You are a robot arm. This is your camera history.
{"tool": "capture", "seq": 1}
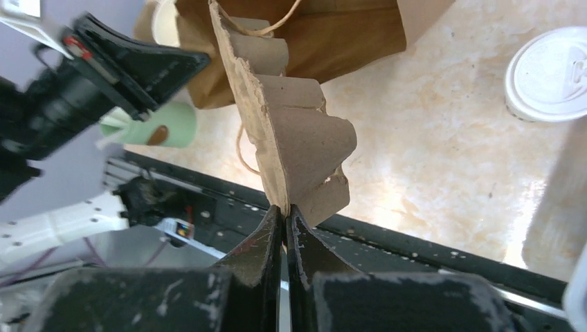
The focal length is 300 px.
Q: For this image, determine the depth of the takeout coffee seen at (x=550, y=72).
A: 284 mm
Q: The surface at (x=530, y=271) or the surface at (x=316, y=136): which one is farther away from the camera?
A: the surface at (x=530, y=271)
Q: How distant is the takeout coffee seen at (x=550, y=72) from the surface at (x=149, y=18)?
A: 718 mm
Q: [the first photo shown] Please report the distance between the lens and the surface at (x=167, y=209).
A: 620 mm
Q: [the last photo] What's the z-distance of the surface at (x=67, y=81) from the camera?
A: 271 mm
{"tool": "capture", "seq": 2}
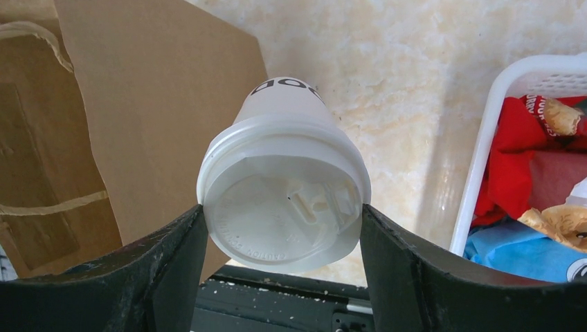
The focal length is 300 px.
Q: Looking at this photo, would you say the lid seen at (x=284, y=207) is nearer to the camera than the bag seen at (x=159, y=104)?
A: yes
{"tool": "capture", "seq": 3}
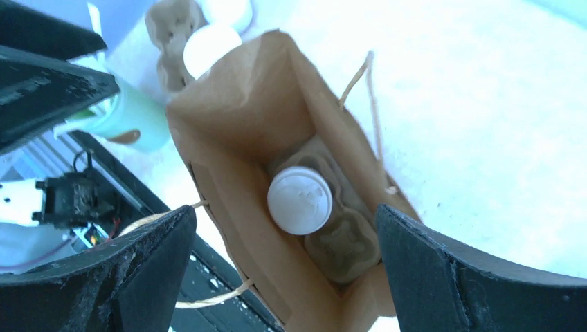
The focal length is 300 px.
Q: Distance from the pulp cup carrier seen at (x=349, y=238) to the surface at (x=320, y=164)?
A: 136 mm
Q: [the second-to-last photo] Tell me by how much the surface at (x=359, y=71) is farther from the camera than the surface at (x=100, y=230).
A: 134 mm
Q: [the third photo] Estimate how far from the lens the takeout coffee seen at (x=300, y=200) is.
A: 392 mm
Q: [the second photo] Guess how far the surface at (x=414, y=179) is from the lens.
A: 418 mm
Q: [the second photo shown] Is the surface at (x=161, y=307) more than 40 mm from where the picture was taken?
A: yes
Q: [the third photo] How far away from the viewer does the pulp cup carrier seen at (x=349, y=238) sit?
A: 499 mm
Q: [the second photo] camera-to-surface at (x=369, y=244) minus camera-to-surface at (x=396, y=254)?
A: 32 mm
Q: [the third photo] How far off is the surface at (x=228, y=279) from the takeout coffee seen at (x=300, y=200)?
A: 242 mm
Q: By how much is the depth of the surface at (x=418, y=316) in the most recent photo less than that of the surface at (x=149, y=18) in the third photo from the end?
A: 555 mm
